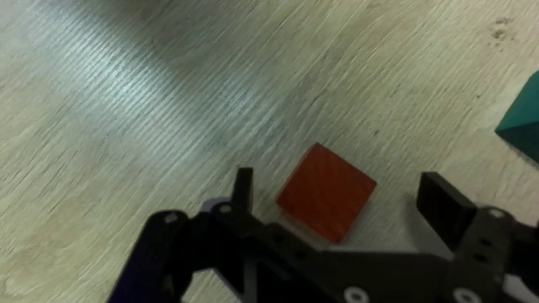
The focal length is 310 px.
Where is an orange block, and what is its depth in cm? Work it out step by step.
Pixel: (326, 194)
Endpoints: (291, 173), (357, 216)
Apparent span = √((357 − 291)² + (216 − 173)²) = 79 px
True span ≈ 4.4 cm
Distance from the camera = focal length × true span / apparent span = 310 × 4.4 / 79 = 17.3 cm
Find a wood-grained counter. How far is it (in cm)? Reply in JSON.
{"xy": [122, 91], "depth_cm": 20.4}
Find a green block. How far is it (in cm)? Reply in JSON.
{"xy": [524, 115], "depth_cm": 18.7}
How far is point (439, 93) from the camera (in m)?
0.207
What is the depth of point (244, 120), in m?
0.203
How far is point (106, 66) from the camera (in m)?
0.206
